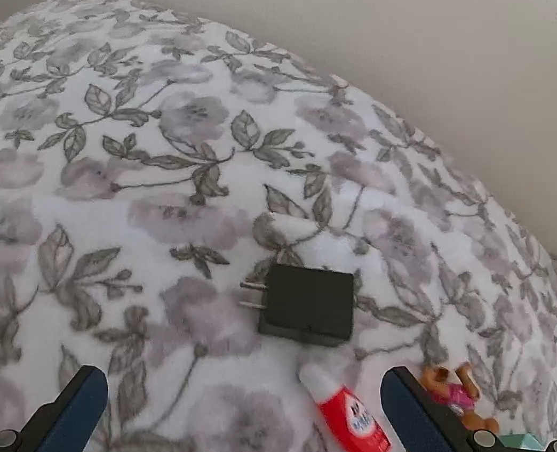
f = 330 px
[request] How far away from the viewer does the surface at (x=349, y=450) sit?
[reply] 15.4 cm
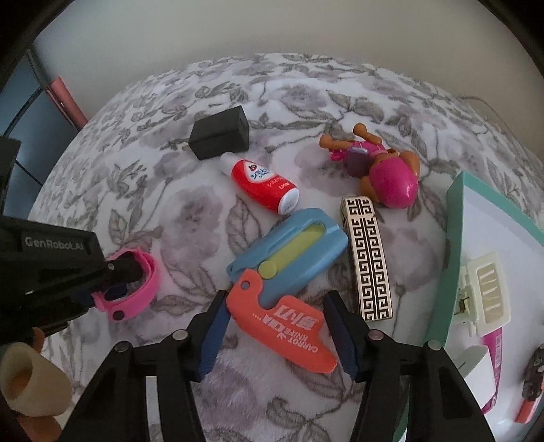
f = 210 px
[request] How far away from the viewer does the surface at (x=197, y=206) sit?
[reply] 16.4 cm
